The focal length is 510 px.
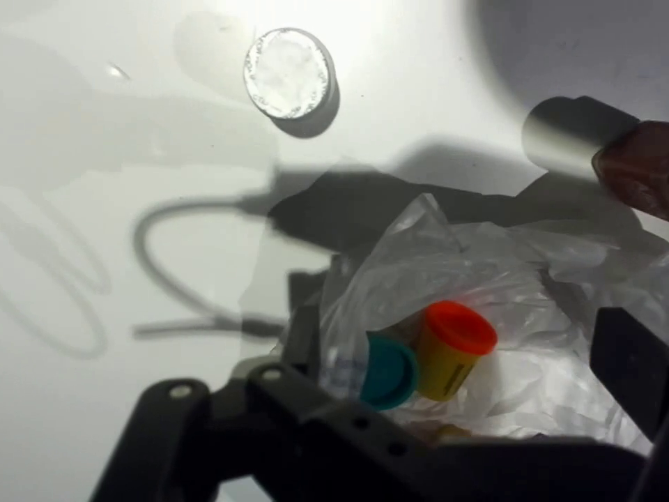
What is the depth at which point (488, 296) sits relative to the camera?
14.04 inches

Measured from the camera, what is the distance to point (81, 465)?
416mm

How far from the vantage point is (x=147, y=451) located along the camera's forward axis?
0.09 meters

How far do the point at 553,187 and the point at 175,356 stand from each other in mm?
297

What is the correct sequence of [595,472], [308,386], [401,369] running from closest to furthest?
1. [595,472]
2. [308,386]
3. [401,369]

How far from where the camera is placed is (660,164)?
27.7 centimetres

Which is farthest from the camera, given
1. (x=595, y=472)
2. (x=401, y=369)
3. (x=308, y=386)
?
(x=401, y=369)

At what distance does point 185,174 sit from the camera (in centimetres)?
34.1

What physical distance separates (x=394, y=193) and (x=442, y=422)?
0.18 metres

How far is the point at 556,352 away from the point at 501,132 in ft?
0.55

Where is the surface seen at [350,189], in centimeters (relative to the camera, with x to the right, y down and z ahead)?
(1.1, -4.1, 34.4)

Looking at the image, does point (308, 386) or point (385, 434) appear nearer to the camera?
point (385, 434)

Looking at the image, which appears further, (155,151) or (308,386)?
(155,151)

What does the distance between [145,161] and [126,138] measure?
18mm

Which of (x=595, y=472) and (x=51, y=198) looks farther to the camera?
(x=51, y=198)

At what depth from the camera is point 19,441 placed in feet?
1.34

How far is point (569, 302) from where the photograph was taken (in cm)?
35.7

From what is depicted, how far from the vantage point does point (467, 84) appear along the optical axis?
12.66 inches

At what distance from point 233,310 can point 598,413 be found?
28.5 cm

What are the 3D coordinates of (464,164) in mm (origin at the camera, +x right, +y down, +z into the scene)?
(87, -58, 338)

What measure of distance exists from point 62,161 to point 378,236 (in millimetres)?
210

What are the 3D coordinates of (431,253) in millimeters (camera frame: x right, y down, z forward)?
(52, 1, 270)

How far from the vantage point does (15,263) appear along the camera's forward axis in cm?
36.0
